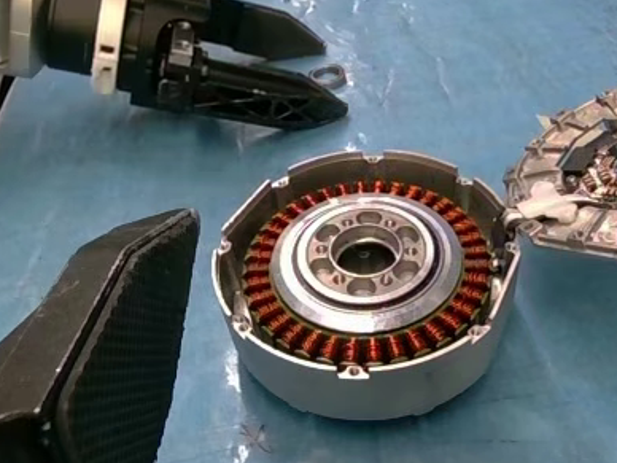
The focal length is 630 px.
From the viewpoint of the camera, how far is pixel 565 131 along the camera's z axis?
0.710ft

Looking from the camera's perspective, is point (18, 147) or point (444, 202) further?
point (18, 147)

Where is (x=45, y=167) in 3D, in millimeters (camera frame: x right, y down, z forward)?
(-125, -30, 302)

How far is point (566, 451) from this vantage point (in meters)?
0.174

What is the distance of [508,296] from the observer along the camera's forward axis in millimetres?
179

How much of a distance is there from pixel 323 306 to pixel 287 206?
0.156 ft

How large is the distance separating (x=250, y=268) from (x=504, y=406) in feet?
0.287

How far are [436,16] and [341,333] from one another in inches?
10.28

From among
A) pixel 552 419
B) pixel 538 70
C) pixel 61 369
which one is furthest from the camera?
pixel 538 70

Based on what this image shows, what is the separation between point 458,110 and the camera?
0.971 feet

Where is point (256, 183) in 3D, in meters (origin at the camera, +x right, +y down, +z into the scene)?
(-0.022, -0.021, 0.273)

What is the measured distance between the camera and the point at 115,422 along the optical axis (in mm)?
72

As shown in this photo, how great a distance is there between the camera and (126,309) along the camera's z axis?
74 mm

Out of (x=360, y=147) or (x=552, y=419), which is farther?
(x=360, y=147)

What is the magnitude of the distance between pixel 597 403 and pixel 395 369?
0.224 feet

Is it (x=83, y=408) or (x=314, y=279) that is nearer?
(x=83, y=408)

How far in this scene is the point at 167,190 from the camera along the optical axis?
278 millimetres

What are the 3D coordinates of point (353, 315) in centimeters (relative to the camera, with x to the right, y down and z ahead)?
(1.3, 2.4, 17.9)

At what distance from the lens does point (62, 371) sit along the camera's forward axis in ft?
0.207

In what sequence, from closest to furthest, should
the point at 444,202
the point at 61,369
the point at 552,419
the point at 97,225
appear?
1. the point at 61,369
2. the point at 552,419
3. the point at 444,202
4. the point at 97,225

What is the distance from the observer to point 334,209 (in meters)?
0.209

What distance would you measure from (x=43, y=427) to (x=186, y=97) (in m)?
0.229

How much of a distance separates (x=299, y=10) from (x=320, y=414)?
0.948ft
